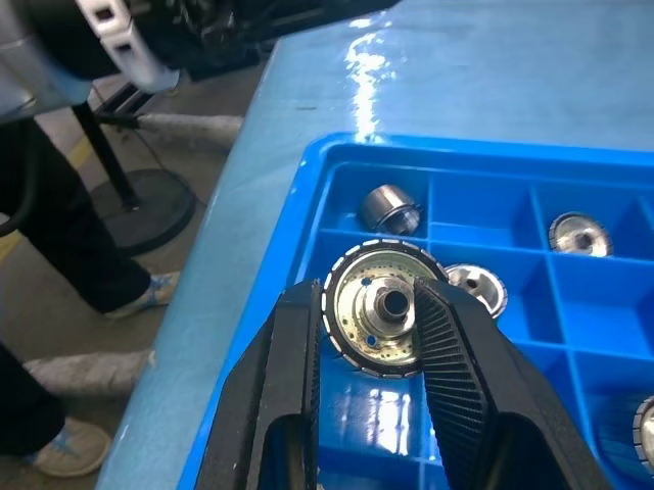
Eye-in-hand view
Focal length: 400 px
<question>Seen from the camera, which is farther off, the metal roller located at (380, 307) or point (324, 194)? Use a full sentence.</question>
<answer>Given the metal roller located at (380, 307) and point (324, 194), the farther one from the lens is point (324, 194).</answer>
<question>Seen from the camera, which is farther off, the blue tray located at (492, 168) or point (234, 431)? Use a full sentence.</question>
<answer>Given the blue tray located at (492, 168) and point (234, 431), the farther one from the lens is the blue tray located at (492, 168).</answer>
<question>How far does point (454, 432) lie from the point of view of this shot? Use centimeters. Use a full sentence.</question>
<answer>From the lens, point (454, 432) is about 7.2 cm away.</answer>
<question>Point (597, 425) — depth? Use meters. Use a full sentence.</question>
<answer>Point (597, 425) lies at roughly 0.170 m from the camera.</answer>
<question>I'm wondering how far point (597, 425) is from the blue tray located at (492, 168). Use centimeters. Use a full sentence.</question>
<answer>The real-world distance between the blue tray located at (492, 168) and point (597, 425) is approximately 12.8 cm.</answer>
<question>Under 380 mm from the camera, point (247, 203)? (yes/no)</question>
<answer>yes</answer>
